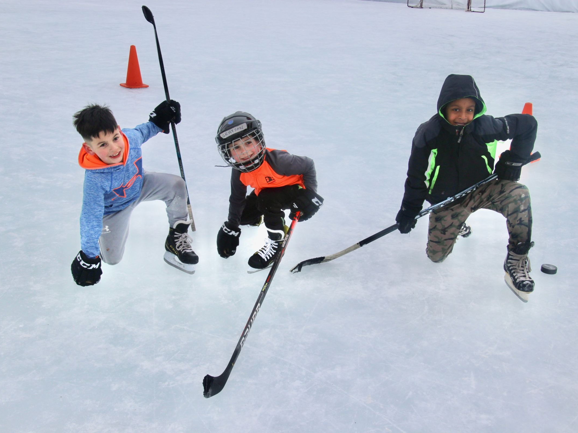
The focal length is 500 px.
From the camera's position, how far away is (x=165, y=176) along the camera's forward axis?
2195 millimetres

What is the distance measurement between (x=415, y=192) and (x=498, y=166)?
0.37 m

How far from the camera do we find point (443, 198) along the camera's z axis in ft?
6.98

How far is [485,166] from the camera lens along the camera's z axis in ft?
6.72

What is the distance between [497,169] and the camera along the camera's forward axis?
6.73 feet

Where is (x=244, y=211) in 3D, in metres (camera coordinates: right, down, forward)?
(-0.20, -0.02, 2.31)

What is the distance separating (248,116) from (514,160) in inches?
41.8

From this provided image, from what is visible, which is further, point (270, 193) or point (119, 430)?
point (270, 193)

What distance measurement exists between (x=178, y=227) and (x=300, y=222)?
1.96 ft

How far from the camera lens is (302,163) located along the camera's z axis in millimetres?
2136

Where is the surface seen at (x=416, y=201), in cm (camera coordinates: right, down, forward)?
(51, -6, 201)

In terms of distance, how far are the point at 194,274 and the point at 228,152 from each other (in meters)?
0.51

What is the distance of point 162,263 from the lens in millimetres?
2084

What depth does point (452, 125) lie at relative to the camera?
194 centimetres

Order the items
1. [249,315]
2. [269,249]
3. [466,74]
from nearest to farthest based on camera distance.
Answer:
[249,315], [269,249], [466,74]

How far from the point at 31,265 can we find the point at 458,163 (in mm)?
1766

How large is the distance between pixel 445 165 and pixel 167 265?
1216mm

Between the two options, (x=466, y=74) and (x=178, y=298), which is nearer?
(x=178, y=298)

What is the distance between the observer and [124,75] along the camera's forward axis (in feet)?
15.6

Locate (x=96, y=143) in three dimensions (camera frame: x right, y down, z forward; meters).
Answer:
(-0.69, -0.26, 1.81)

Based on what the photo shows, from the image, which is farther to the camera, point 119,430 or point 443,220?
point 443,220

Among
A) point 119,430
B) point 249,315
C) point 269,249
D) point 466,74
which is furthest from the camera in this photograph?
point 466,74

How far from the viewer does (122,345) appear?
5.35 feet
